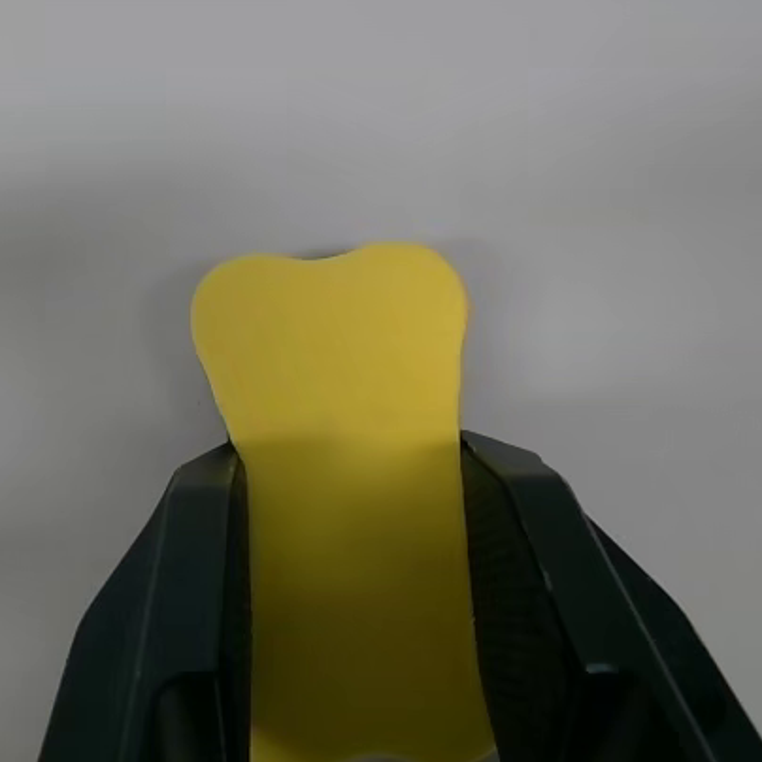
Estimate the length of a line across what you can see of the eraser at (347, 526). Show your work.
True size ≈ 6.1 cm
Edges: (324, 256), (367, 756)
Size in pixels = sqrt((367 - 324)^2 + (756 - 256)^2) = 502 px
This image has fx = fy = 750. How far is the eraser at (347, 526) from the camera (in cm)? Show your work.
Distance from the camera = focal length * true size / size in pixels = 750 * 6.1 / 502 = 9.1 cm
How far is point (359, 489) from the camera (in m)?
0.09
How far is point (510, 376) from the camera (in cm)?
11.2
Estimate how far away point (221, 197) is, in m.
0.12
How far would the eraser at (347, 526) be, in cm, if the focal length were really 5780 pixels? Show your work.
Distance from the camera = focal length * true size / size in pixels = 5780 * 6.1 / 502 = 70.2 cm
